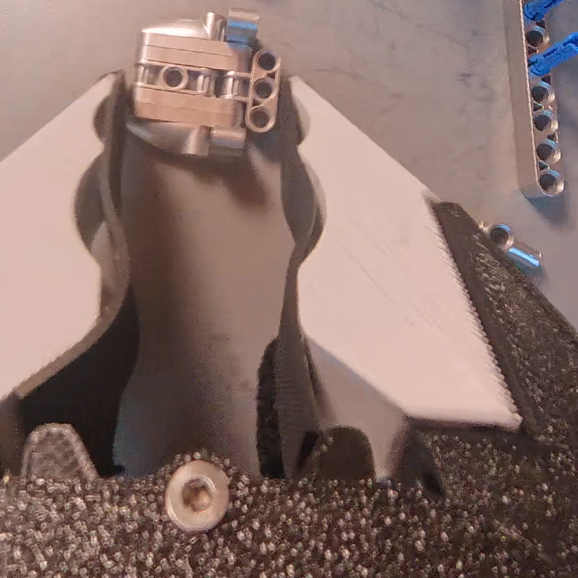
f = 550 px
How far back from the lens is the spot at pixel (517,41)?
15.3 centimeters
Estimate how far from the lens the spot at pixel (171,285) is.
14.5 centimeters
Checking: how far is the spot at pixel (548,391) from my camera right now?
7.6 centimeters
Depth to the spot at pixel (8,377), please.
6.7 centimeters
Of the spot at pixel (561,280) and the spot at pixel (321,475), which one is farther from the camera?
the spot at pixel (561,280)
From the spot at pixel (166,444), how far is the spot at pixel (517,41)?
14.2 centimeters
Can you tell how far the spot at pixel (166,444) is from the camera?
14.6 centimeters
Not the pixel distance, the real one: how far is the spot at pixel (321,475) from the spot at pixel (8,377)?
3.7 centimeters
